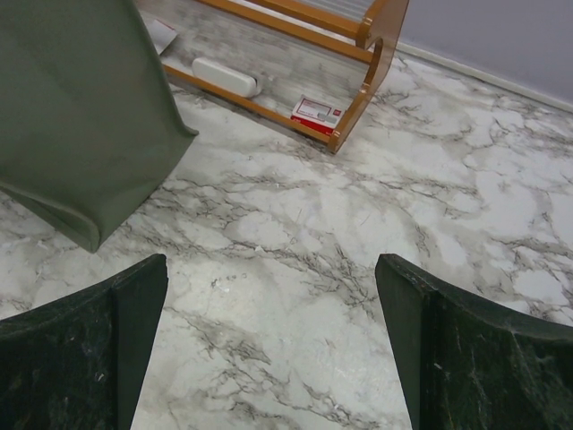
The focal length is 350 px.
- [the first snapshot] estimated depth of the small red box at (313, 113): 49.2 cm
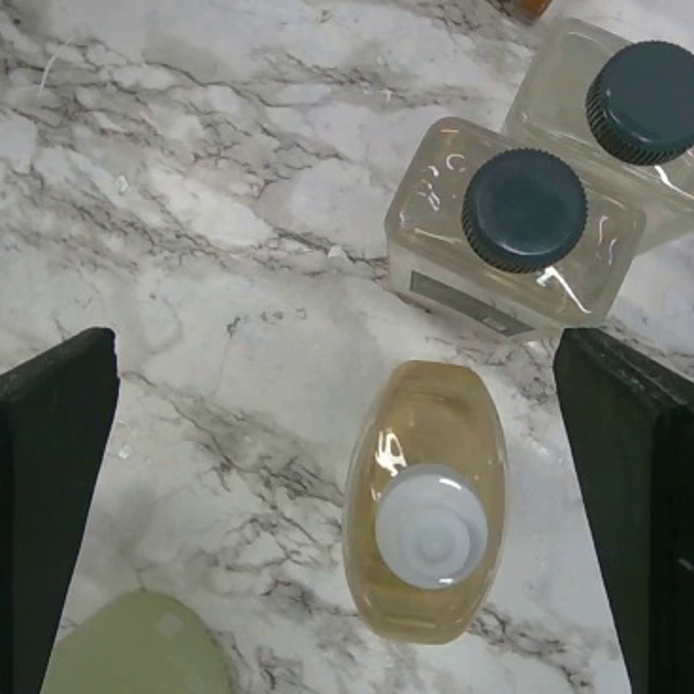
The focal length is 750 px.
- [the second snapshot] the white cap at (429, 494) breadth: 3.0 cm
